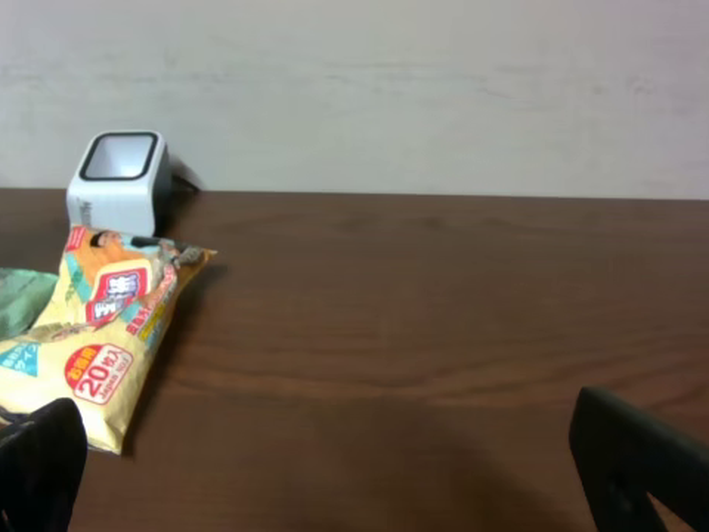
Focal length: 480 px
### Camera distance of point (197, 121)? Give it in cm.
56.7 centimetres

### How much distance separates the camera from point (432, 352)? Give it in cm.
36.1 centimetres

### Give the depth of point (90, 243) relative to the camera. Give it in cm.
37.8 centimetres

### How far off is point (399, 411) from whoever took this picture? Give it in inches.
12.3 inches

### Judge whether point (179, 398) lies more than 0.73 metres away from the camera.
no

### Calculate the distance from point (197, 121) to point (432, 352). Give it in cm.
40.1 centimetres

